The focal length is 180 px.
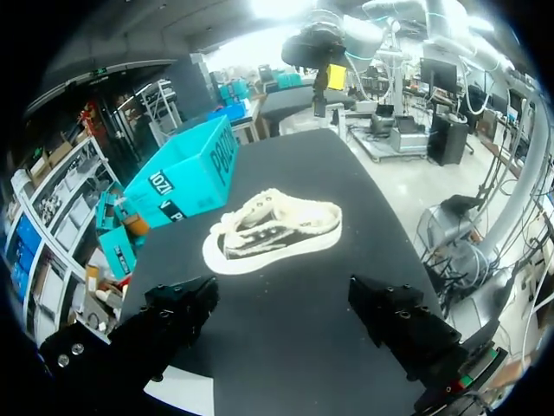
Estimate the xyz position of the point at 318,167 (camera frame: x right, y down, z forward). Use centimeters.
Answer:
(10.2, -13.0, 49.7)

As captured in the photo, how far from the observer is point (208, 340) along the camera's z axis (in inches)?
9.18

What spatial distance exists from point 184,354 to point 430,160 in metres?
2.464

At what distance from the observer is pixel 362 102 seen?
8.125 ft

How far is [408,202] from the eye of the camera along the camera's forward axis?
1.238 metres

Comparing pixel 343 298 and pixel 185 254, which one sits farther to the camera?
pixel 185 254

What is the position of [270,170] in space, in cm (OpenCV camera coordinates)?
(-3.7, -13.1, 54.0)

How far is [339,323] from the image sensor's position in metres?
0.221

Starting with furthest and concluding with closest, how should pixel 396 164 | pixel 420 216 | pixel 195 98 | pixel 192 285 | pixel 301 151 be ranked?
pixel 396 164
pixel 195 98
pixel 420 216
pixel 301 151
pixel 192 285

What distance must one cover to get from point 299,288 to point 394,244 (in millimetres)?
187

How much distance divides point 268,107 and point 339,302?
1.399 m

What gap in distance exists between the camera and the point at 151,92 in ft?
7.918

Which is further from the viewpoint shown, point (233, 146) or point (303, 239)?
point (233, 146)

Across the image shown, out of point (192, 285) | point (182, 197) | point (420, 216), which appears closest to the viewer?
point (192, 285)

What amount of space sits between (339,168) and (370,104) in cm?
295.0

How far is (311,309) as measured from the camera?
0.246 meters

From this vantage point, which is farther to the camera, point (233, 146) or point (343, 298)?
point (233, 146)

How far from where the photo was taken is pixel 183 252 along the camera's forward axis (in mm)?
382

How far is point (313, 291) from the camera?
0.874ft

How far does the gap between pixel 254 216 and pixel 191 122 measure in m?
1.442

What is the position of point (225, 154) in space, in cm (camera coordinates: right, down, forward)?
(-18.1, -18.7, 53.8)

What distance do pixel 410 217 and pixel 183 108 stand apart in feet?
7.136

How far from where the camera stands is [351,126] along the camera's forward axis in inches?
91.91
